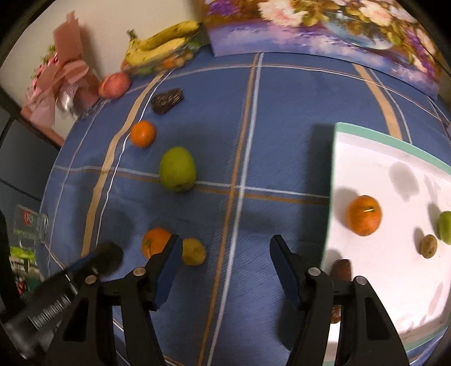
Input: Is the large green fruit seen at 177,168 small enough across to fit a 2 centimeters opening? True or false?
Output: false
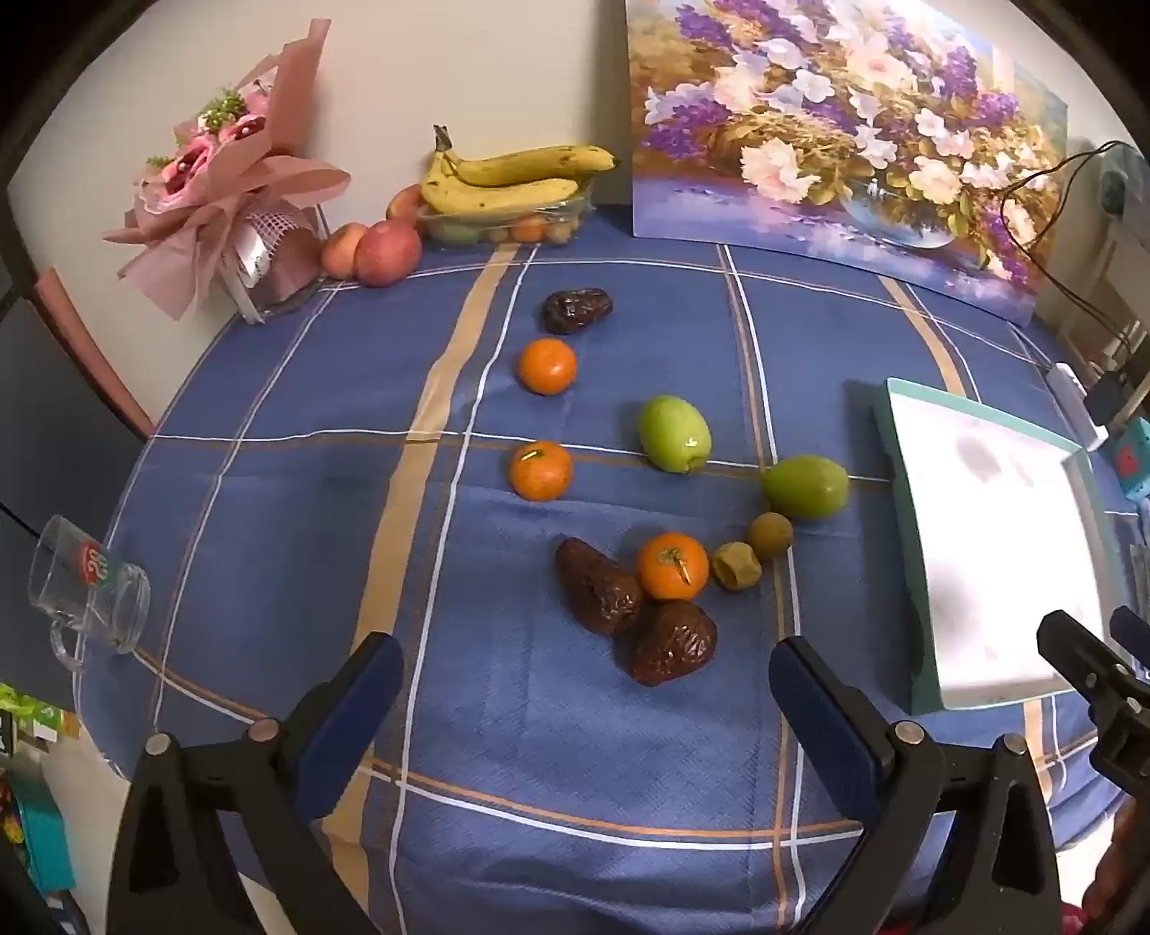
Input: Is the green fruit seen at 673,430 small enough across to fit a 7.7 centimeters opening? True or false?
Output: true
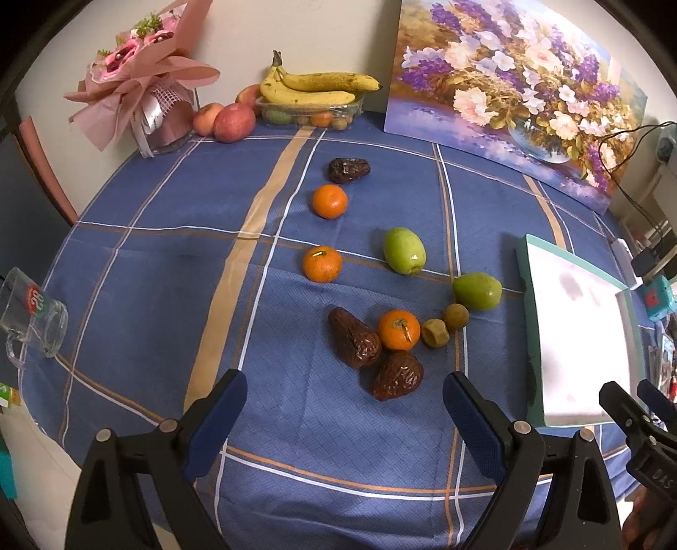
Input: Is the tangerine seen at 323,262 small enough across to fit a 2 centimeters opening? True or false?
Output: false
